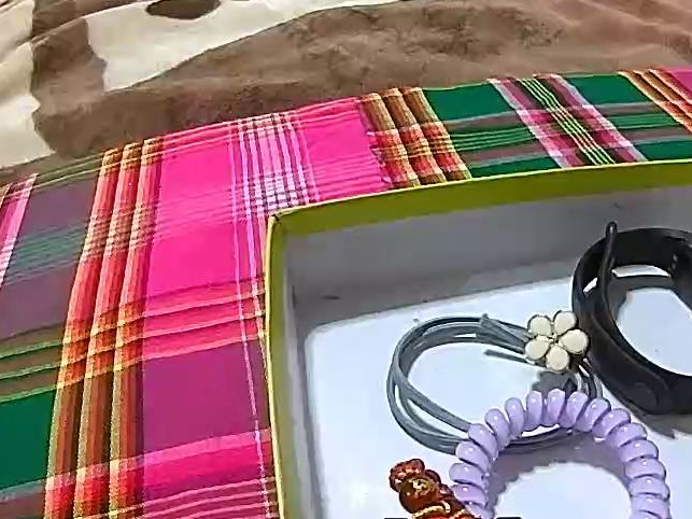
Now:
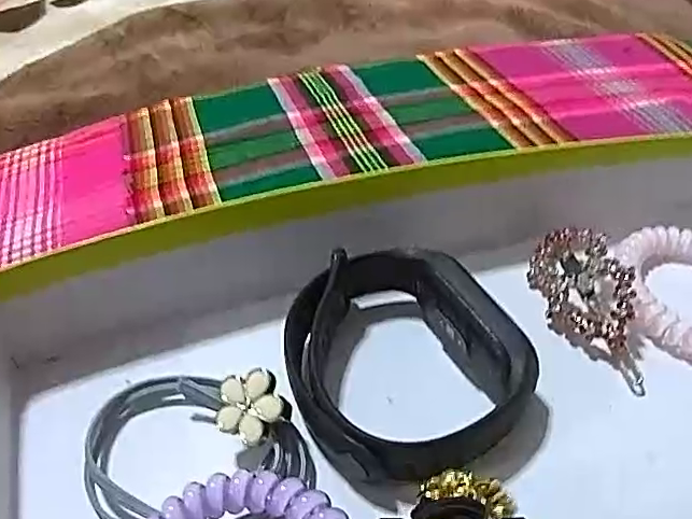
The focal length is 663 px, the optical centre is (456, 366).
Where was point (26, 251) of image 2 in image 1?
[282, 204]
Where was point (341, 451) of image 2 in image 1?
[633, 383]
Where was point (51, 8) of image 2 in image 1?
out of view
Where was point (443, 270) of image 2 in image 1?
out of view
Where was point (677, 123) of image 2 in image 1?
out of view
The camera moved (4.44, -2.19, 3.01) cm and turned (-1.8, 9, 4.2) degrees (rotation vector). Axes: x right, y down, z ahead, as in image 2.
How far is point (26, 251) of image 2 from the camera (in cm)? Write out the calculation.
Match in image 1: (282, 204)
Lens distortion: too large to triangulate
Depth ≈ 19.5 cm
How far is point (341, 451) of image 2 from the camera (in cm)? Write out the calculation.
Match in image 1: (633, 383)
Lens distortion: small
Without the rotation = (633, 383) rotated by (1.8, -9, -4.2) degrees = (525, 353)
Disparity in x = 525 − 341 = 184 px
Pixels from centre = 525 − 456 = 69 px
Depth = (focal length × move right − pixels from centre × move ahead) ÷ disparity = (663 × 4.44 − 69 × 3.01) ÷ 184 = (2943.72 − 207.69) ÷ 184 = 2736.03 ÷ 184 = 14.9 cm
